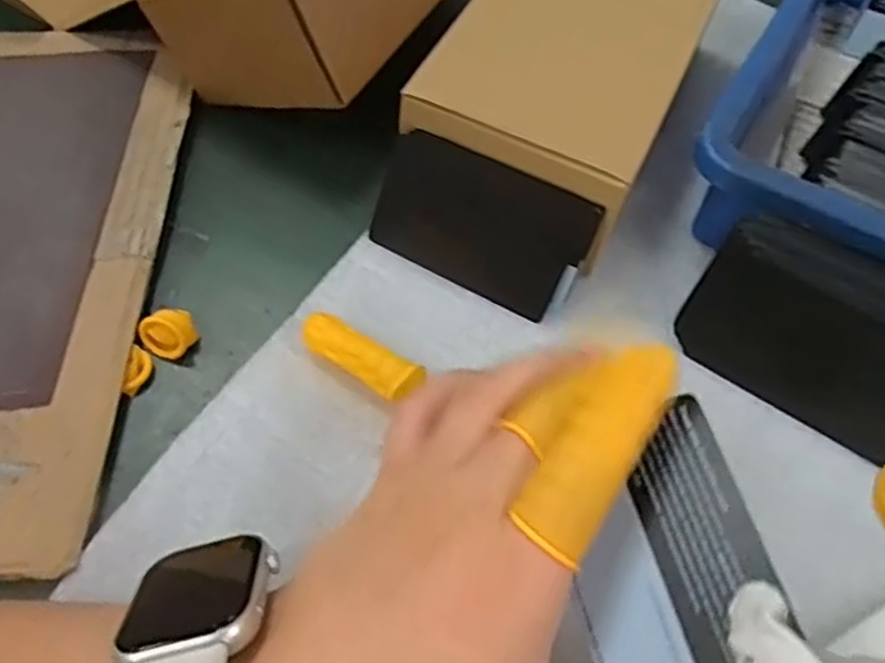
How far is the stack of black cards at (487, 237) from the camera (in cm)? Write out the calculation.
Edges: (386, 169), (583, 260)
Actual size ≈ 9.1 cm
Size in pixels = √((583 - 386)² + (260 - 169)²) = 217 px
Focal length ≈ 730 px
Distance = focal length · actual size / size in pixels = 730 · 9.1 / 217 = 30.6 cm
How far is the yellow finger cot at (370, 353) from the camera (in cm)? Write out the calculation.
Edges: (302, 323), (414, 389)
Actual size ≈ 5.1 cm
Size in pixels = √((414 - 302)² + (389 - 323)²) = 130 px
Distance = focal length · actual size / size in pixels = 730 · 5.1 / 130 = 28.6 cm
